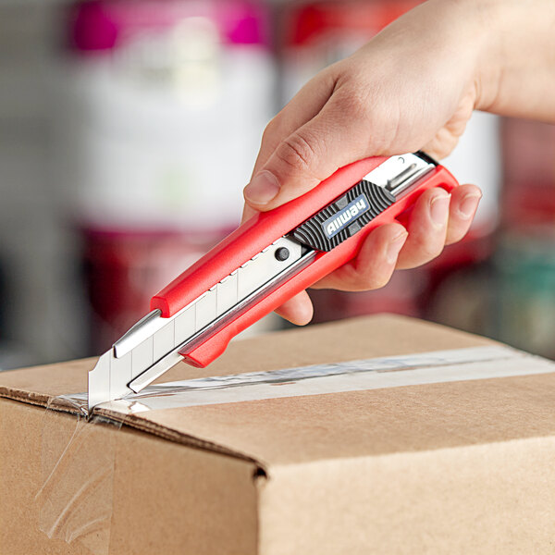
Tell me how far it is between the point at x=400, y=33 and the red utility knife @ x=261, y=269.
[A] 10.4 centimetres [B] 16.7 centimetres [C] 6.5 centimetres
B
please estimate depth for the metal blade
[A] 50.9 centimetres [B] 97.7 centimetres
A
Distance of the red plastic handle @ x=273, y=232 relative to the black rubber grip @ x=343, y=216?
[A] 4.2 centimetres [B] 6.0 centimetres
A
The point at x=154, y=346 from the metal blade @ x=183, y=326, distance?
1.5 centimetres
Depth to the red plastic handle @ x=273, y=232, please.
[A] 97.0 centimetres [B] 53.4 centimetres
B
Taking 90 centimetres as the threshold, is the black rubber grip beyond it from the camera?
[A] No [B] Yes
A
